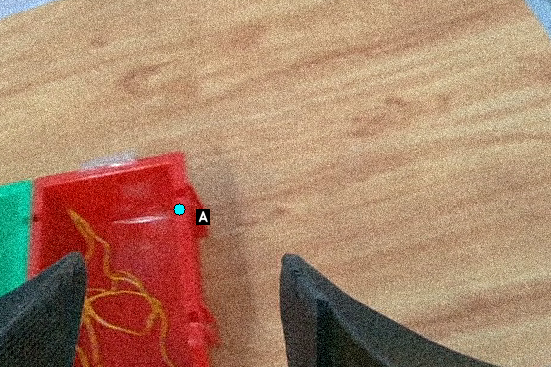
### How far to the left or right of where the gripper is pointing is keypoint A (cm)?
Something like 1.1cm left.

